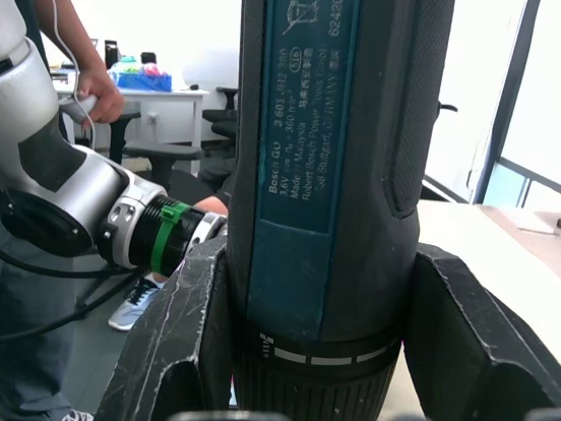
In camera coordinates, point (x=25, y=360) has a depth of 79.0 cm.
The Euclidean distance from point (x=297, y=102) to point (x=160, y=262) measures 23.4 cm.
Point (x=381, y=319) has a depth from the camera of 7.6 cm.
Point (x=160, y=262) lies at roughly 27.3 cm from the camera.
